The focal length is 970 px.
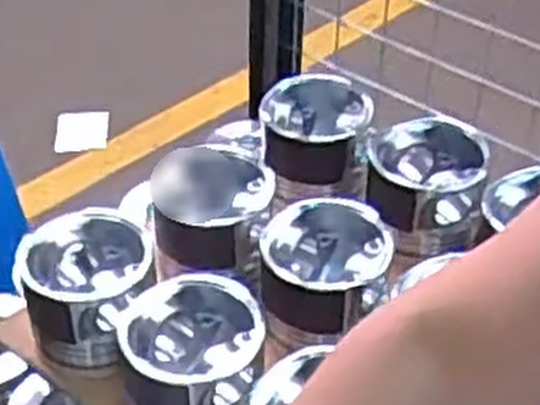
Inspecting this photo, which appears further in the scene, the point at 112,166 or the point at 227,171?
the point at 112,166

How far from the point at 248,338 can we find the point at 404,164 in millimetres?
283

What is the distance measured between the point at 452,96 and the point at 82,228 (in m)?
0.404

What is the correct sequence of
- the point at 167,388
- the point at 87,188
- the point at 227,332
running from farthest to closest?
the point at 87,188 → the point at 227,332 → the point at 167,388

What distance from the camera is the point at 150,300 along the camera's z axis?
2.552 ft

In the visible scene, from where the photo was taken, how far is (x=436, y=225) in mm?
902

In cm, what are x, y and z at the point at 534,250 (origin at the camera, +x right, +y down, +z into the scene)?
(11.0, 2.0, 40.5)

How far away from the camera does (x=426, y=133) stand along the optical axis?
3.082 feet

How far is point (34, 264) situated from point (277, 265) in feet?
0.693

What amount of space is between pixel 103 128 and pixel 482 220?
95.4 centimetres

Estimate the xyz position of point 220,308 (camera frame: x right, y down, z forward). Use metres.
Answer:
(-0.043, 0.090, 0.818)

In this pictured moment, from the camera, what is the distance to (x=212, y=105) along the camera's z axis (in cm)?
163.6

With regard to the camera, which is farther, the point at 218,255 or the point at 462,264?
the point at 218,255

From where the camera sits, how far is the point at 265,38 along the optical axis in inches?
44.07

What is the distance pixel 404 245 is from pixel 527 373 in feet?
1.568

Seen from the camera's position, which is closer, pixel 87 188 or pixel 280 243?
pixel 280 243

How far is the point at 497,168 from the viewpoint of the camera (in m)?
0.894

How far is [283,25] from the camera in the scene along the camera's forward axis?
112.0 centimetres

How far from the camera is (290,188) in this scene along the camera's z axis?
38.21 inches

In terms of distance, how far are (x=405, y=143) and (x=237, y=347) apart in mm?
300

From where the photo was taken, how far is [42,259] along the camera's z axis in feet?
2.754

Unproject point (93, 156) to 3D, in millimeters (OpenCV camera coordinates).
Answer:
(-285, -73, 1566)

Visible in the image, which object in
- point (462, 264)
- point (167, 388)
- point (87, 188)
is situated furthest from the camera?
point (87, 188)
